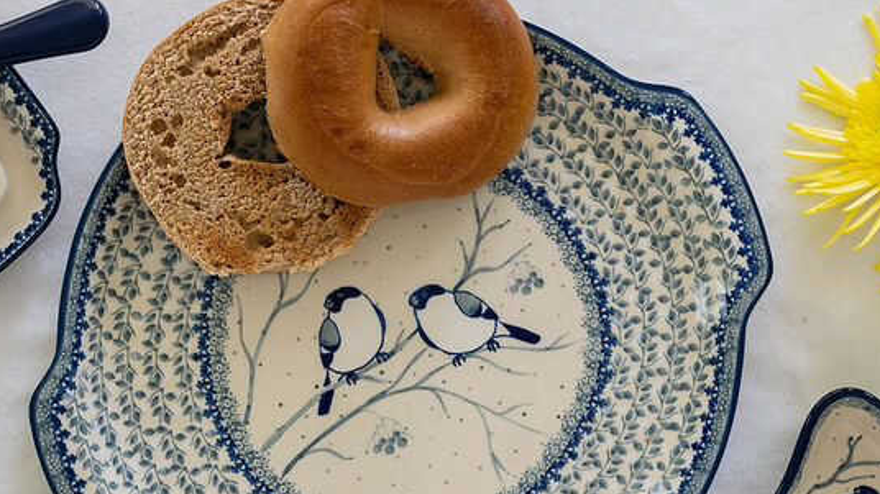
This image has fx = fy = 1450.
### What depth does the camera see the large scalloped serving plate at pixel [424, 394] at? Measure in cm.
Estimated at 61.9 cm.

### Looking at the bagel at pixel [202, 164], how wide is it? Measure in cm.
11.3 cm or so.

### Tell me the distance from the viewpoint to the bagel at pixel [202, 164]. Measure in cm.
I'd estimate 59.1 cm.

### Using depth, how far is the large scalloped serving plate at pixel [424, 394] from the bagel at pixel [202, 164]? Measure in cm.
The distance is about 13.4 cm.

